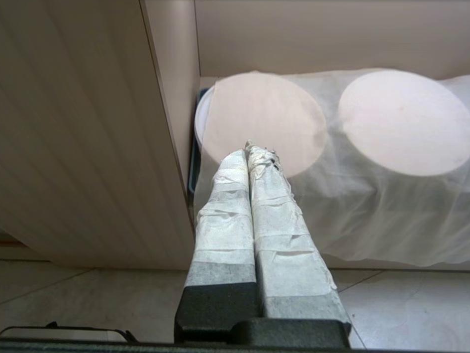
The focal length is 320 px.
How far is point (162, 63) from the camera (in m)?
0.324
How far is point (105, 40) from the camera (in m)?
0.265
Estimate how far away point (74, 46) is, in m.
0.270
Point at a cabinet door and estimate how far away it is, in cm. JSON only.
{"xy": [41, 134], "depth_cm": 37.7}
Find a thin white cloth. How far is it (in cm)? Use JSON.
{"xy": [399, 203], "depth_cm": 56.1}
